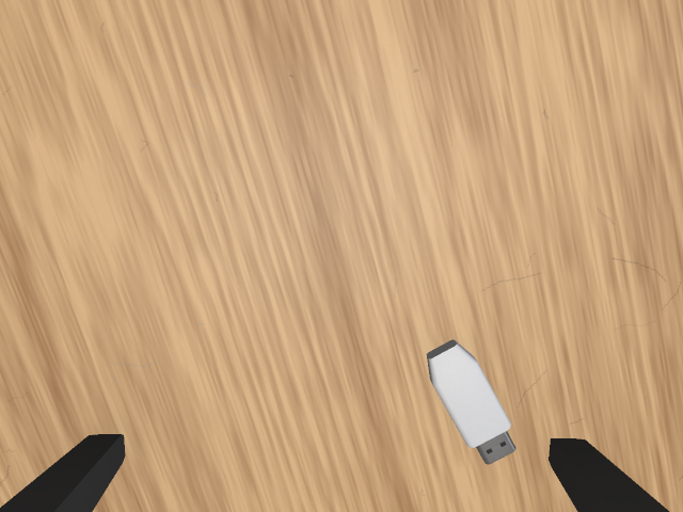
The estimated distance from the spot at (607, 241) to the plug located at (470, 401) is 2 inches.
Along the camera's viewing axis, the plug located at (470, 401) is 5 inches out.
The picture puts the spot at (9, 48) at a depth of 4 inches.
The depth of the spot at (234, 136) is 5 inches.
